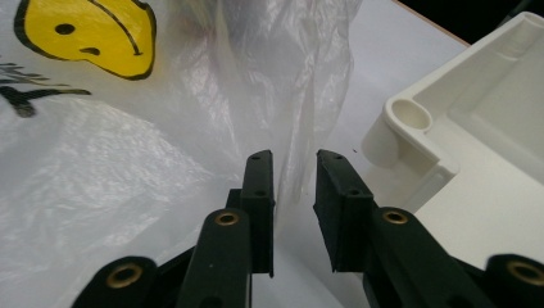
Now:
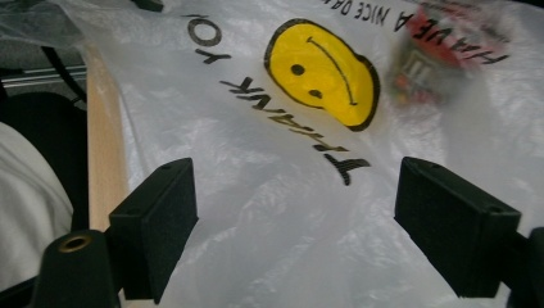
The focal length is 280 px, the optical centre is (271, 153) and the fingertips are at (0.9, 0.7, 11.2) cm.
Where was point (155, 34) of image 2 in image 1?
out of view
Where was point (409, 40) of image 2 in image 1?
out of view
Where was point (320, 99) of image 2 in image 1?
[96, 56]
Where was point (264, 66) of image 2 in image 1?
[13, 26]
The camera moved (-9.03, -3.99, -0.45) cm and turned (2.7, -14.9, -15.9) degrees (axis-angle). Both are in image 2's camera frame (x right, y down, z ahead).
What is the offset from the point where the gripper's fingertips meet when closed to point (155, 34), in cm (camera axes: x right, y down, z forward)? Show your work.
Same point in image 1: out of view, so can't triangulate
Depth ≈ 24.4 cm
Right of the camera ≈ -10.2 cm
Down from the camera ≈ -10.5 cm
From the fingertips = (right, down, depth) − fingertips = (-10.2, -10.5, 24.4) − (0.9, 0.7, 11.2) = (-11.1, -11.2, 13.2) cm
Between the fingers? no
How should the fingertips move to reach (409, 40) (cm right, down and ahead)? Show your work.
Same point in image 1: out of view, so can't triangulate
Depth ≈ 20.7 cm
Right of the camera ≈ 10.3 cm
Down from the camera ≈ -8.5 cm
From the fingertips = (right, down, depth) − fingertips = (10.3, -8.5, 20.7) − (0.9, 0.7, 11.2) = (9.4, -9.2, 9.5) cm
Between the fingers? no
